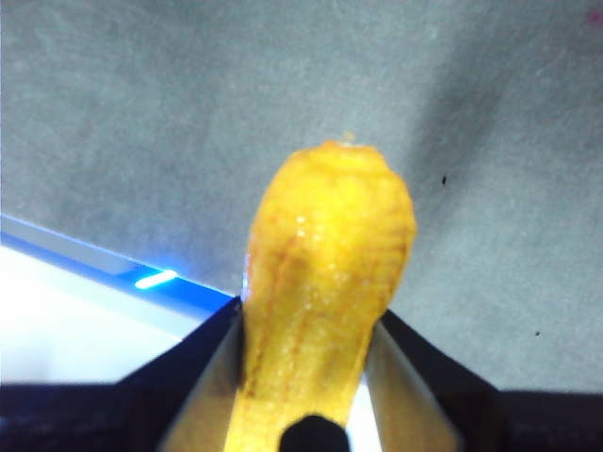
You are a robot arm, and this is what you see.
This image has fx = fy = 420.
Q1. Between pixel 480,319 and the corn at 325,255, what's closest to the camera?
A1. The corn at 325,255

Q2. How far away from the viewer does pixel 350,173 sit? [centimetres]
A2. 10.2 cm

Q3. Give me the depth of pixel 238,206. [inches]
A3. 12.2 in

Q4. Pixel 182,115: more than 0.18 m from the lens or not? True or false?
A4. True

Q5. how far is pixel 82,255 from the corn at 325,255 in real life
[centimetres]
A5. 29.7 cm

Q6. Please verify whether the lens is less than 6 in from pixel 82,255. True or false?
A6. False

